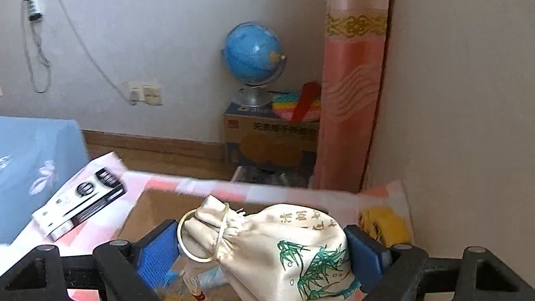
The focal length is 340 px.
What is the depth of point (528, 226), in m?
0.17
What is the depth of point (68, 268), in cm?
7.5
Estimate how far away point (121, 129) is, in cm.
153.2
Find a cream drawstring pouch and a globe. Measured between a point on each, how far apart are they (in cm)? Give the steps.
Cream drawstring pouch: pixel (285, 257), depth: about 11.4 cm
Globe: pixel (255, 59), depth: about 103.3 cm
Difference across the image: about 32.3 cm
Depth difference = 103.3 - 11.4 = 91.9 cm
Straight-line distance = sqrt(difference across the image^2 + depth difference^2) = sqrt(32.3^2 + 91.9^2) = 97.4 cm
